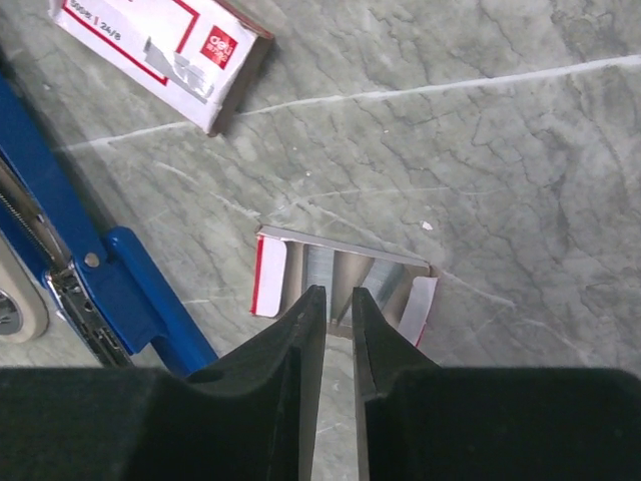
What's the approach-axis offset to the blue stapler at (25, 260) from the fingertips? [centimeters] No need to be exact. 2
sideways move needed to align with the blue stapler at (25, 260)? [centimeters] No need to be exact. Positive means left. 12
